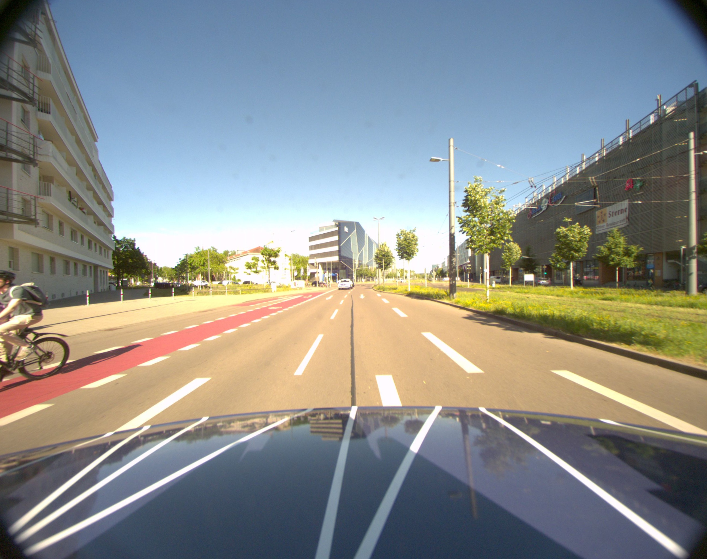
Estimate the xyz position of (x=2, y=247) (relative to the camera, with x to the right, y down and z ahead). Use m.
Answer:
(-18.95, -1.87, 13.34)

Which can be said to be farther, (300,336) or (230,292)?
(230,292)

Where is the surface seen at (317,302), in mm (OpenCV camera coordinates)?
(-2846, 1511, 18853)

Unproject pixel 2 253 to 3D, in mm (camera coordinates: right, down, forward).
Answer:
(-18973, -1521, 13346)

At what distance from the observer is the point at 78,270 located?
2652 cm

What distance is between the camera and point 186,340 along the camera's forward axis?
297 inches

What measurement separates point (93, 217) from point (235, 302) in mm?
23540

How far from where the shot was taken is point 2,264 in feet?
43.8

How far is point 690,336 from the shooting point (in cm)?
567

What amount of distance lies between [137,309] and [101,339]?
27.3 ft

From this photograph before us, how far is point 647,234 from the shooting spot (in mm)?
34166

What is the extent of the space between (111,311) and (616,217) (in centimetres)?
6188

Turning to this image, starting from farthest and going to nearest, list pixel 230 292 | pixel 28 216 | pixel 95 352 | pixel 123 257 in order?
pixel 123 257, pixel 230 292, pixel 28 216, pixel 95 352

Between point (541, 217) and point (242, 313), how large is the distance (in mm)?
87299

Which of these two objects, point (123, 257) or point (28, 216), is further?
point (123, 257)

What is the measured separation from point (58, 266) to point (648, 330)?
117ft

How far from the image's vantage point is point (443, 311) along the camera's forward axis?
38.0ft

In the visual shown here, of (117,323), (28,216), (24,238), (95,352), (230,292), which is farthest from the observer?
(230,292)

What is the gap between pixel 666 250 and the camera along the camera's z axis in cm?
3263

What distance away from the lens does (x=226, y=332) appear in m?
8.49

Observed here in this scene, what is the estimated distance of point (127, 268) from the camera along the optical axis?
183ft

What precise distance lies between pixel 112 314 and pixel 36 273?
1027 cm
